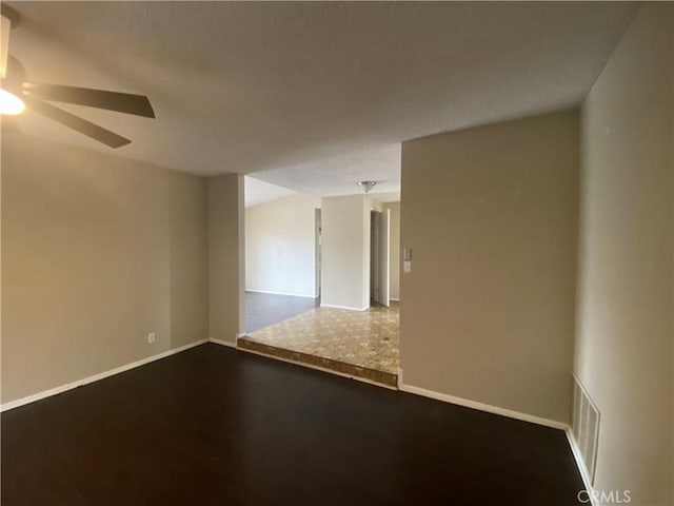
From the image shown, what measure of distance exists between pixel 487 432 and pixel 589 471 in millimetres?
585

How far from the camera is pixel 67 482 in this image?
1705 millimetres

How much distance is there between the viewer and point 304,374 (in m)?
3.09

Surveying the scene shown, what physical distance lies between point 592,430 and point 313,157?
3029 millimetres

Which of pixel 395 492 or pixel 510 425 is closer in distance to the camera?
pixel 395 492

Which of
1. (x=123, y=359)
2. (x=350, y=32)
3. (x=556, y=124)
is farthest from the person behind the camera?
(x=123, y=359)

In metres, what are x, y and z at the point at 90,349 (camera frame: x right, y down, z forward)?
(-2.47, 0.96, 2.90)

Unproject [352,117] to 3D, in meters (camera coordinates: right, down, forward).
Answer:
(0.11, -0.98, 2.11)

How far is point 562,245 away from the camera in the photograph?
2.09 meters

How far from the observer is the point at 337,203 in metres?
5.58

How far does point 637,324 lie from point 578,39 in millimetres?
1278

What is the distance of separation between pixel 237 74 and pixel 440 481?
102 inches

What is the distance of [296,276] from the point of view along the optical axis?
23.0ft

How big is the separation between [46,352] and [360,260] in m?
4.18

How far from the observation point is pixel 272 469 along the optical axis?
181cm

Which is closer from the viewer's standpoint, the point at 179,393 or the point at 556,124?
the point at 556,124

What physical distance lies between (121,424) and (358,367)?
2027mm

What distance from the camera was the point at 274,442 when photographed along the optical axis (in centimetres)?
205

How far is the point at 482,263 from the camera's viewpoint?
7.74 ft

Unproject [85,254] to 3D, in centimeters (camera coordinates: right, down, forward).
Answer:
(-247, 2, 286)

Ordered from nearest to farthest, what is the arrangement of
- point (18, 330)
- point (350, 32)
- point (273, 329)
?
point (350, 32) → point (18, 330) → point (273, 329)

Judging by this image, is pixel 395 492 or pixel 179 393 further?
pixel 179 393

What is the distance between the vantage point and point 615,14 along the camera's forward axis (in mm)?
1178
